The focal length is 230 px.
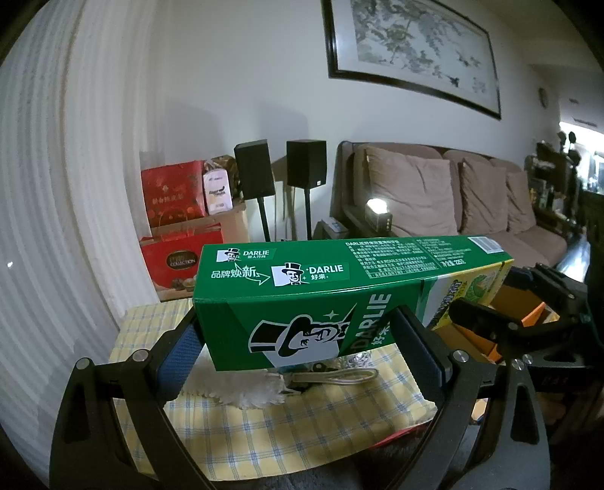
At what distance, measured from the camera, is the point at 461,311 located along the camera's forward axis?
11.8 cm

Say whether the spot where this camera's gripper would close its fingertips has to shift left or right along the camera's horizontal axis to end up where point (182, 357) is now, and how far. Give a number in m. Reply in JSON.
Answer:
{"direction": "left", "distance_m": 0.046}

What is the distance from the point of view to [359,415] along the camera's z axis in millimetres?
238

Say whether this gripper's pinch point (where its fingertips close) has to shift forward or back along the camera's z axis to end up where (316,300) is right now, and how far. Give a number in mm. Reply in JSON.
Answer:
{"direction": "back", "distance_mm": 39}

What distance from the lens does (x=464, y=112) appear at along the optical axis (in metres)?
1.203

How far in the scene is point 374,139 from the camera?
1199 millimetres

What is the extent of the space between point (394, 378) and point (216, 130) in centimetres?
120.7

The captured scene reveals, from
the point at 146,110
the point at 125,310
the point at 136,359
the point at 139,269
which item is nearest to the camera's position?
the point at 136,359

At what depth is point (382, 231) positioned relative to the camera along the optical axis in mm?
809

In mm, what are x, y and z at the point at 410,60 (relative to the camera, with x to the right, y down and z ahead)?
(705, -1163, 1013)

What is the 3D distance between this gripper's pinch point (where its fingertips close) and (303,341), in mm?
31

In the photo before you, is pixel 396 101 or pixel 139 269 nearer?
pixel 139 269

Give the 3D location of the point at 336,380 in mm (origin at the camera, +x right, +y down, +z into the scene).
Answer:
(53, 199, 290)

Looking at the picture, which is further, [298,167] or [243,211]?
[298,167]

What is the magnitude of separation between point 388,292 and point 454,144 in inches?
68.79

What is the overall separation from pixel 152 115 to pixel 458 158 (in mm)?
1702

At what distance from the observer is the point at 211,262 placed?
0.327 feet

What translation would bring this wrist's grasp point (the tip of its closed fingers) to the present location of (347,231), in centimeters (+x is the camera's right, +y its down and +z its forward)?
(22.6, -8.8, 96.8)

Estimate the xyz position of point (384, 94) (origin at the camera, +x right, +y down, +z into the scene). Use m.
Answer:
(0.492, -0.867, 1.095)

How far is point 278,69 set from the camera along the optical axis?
956 millimetres

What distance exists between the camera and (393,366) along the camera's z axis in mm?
307

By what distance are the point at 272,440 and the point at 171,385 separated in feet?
0.804

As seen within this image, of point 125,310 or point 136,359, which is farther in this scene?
point 125,310

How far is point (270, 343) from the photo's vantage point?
3.85 inches

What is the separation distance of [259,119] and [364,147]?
21.48 inches

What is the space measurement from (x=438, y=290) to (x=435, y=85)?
5.552 feet

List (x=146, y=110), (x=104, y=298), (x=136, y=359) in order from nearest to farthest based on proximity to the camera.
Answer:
(x=136, y=359)
(x=104, y=298)
(x=146, y=110)
